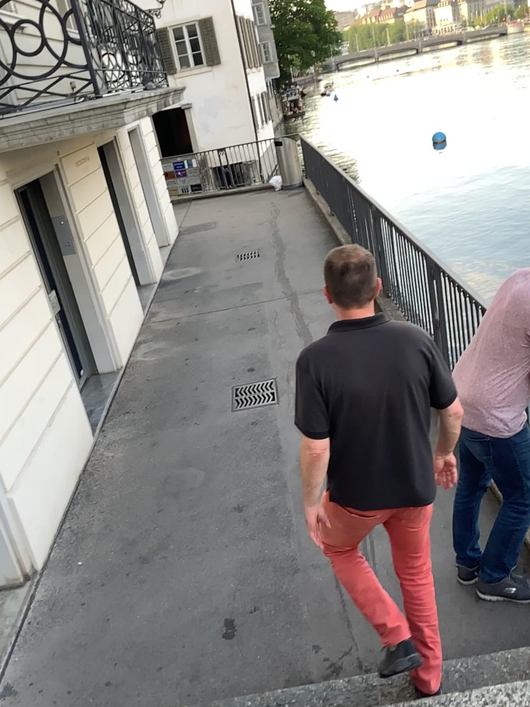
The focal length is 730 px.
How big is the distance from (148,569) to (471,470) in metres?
2.03

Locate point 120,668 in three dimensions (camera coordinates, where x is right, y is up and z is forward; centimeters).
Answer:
(-72, -156, 358)

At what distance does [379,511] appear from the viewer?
2571 mm

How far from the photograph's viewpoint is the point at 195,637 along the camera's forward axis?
3.69 meters

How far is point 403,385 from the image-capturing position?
2401mm

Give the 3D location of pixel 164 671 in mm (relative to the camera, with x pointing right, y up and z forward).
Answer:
(-484, -1540, 3497)

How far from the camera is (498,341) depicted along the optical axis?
311 cm

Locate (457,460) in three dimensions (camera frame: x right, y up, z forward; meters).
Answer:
(0.92, -0.51, 3.44)

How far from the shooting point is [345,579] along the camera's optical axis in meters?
2.76

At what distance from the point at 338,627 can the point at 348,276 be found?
6.63 feet

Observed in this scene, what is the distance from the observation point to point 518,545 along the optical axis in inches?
146

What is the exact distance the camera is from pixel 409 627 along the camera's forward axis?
2.86m

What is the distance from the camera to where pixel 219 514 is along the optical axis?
4.72 meters

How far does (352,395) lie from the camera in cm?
236

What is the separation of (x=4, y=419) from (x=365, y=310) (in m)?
2.90
